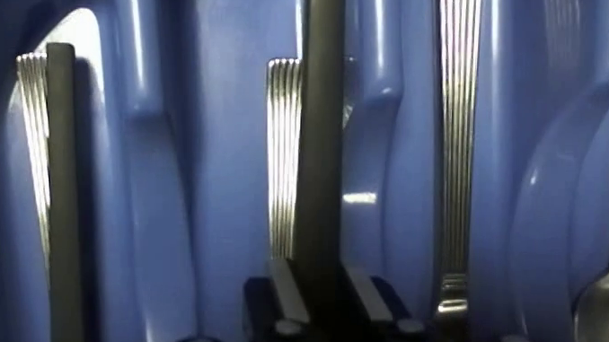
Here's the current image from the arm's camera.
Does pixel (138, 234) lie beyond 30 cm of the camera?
Nope
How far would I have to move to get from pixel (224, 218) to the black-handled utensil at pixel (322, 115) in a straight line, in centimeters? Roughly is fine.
About 6 cm
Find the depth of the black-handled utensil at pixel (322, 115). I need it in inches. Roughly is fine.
About 7 in
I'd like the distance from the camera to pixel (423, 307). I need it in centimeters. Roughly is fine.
About 23 cm
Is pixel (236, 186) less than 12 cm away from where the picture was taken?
Nope
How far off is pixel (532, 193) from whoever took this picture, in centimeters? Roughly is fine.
About 23 cm
